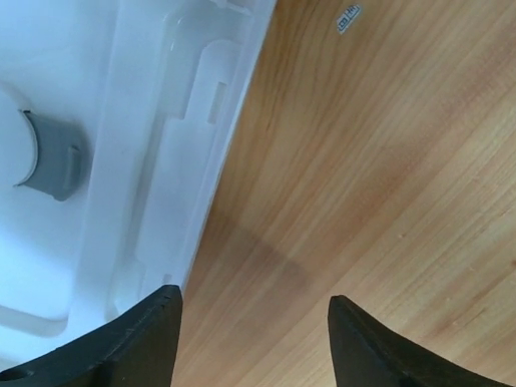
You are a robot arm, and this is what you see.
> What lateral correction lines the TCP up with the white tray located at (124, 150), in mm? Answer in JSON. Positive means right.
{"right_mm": -45}
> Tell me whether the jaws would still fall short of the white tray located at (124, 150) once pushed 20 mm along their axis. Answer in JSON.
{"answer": true}
